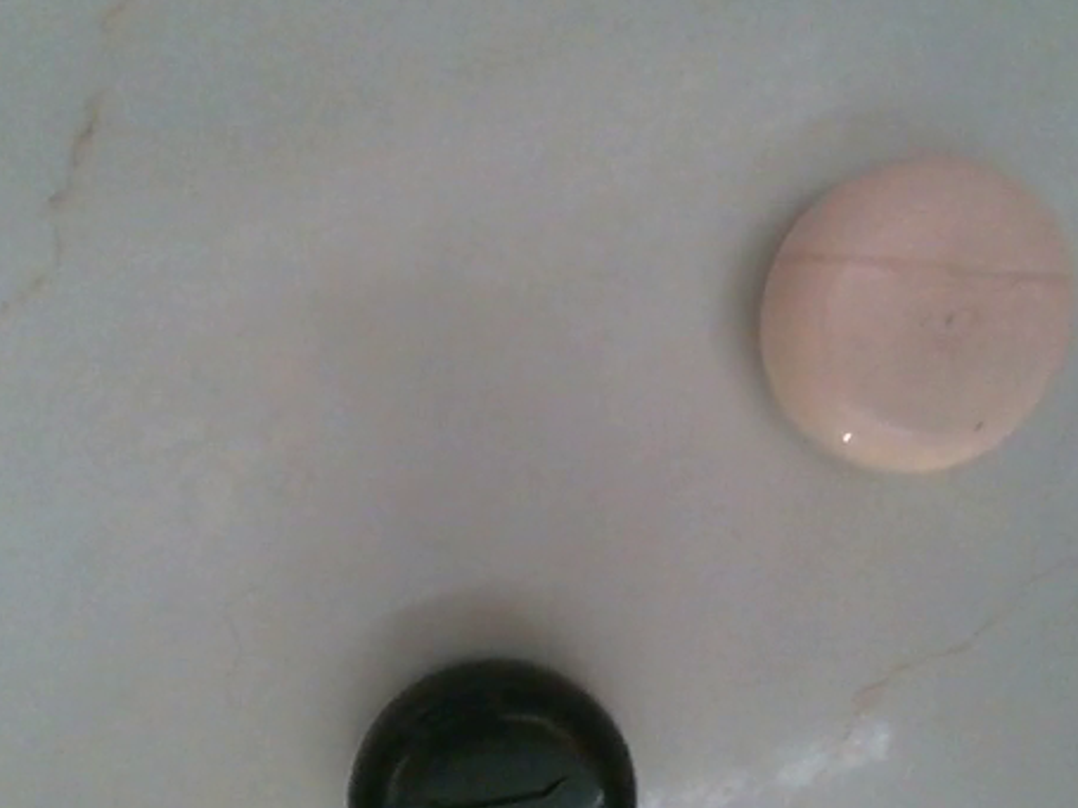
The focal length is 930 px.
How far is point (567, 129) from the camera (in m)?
0.150
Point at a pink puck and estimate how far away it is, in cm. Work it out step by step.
Location: (915, 313)
Edge pixels: (759, 313), (1072, 313)
Size in the image = 1072 - 759 = 313 px
Real size ≈ 4.8 cm
Distance from the camera = focal length × real size / size in the image = 930 × 4.8 / 313 = 14.3 cm
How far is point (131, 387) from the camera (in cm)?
15.1
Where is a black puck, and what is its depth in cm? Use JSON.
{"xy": [491, 797], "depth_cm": 15.0}
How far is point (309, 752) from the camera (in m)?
0.167
